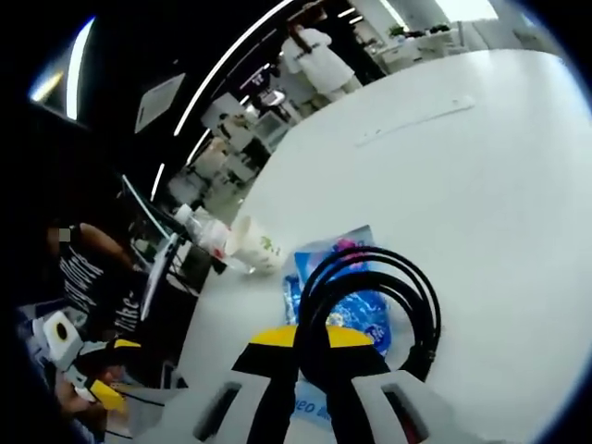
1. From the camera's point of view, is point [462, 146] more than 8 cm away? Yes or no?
yes
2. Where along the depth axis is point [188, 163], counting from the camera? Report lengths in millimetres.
I'd estimate 4343 mm.
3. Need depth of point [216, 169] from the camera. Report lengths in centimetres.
I'd estimate 432.4 cm.
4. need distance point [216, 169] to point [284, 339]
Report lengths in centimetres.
Around 502.0 cm, point to point.
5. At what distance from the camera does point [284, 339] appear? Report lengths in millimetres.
Somewhere near 83 mm.
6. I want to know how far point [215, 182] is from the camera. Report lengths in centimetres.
448.1 cm.
